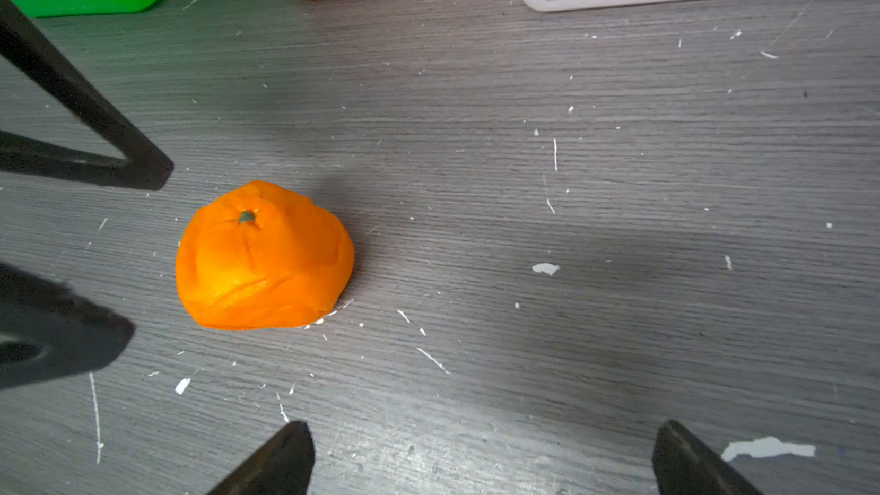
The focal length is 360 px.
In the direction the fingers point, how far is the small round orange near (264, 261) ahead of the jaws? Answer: Roughly 6.3 cm ahead of the tips.
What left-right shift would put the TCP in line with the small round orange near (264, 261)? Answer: Approximately 9.2 cm left.
